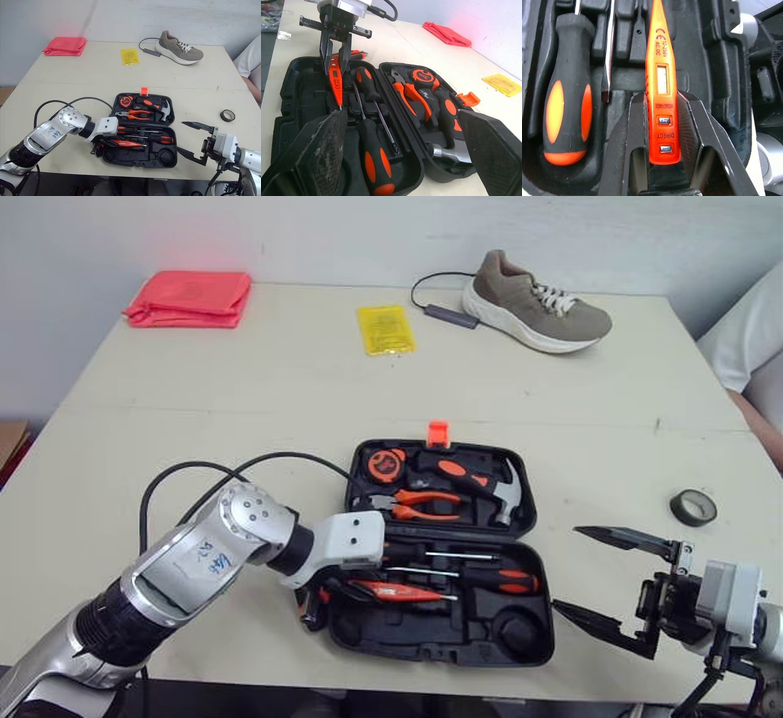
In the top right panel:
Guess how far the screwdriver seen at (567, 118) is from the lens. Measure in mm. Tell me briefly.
In this image, the depth of the screwdriver seen at (567, 118) is roughly 83 mm.
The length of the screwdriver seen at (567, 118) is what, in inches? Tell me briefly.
End to end, the screwdriver seen at (567, 118) spans about 3.5 in.
